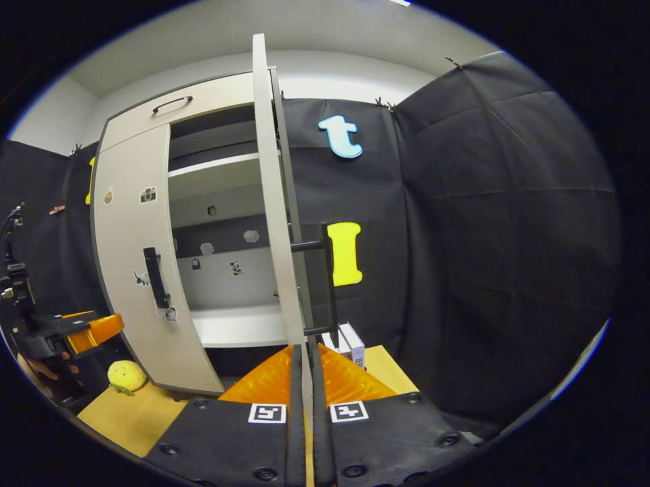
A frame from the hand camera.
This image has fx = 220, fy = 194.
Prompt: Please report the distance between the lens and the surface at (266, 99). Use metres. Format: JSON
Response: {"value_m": 0.144}

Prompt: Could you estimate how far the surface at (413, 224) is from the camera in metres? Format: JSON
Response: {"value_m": 0.985}

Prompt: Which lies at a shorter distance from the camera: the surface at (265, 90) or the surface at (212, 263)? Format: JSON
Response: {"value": "surface at (265, 90)"}

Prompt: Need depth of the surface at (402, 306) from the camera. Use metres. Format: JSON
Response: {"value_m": 1.044}

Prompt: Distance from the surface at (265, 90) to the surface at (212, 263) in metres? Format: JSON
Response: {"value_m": 0.643}

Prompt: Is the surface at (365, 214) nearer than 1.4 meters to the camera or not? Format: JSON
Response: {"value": true}

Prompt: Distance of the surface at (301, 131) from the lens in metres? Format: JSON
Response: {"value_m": 0.858}

